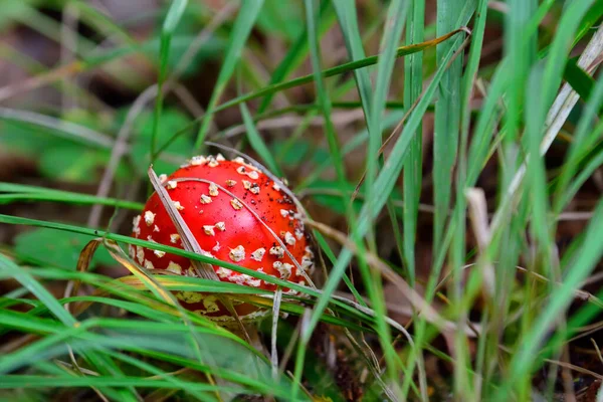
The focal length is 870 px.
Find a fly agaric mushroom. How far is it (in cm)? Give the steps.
Location: (226, 230)
Edge pixels: (148, 202), (311, 260)
Size in pixels = √((311 - 148)² + (260 - 202)²) = 173 px
Physical size ≈ 5.4 cm
Distance from the camera = focal length × physical size / size in pixels = 870 × 5.4 / 173 = 27.2 cm
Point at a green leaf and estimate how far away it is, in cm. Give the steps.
Location: (56, 248)
Edge pixels: (15, 242), (115, 261)
Size in pixels = √((115 - 15)² + (261 - 242)²) = 102 px
Physical size ≈ 3.7 cm
Distance from the camera = focal length × physical size / size in pixels = 870 × 3.7 / 102 = 31.6 cm
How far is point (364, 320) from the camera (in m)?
0.25
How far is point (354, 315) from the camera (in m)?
0.25
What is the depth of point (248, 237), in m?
0.27
